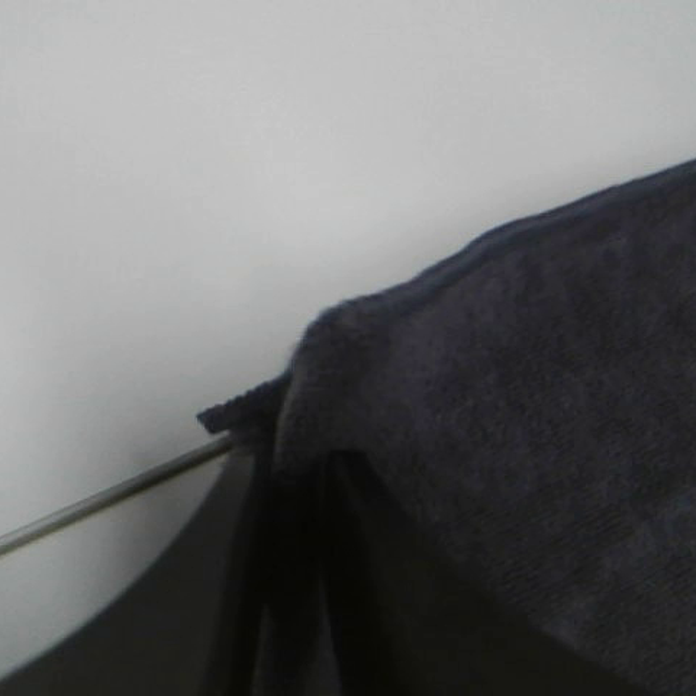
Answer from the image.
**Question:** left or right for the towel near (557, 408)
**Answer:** Looks like right.

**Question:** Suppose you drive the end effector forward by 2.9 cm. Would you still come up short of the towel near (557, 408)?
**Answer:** yes

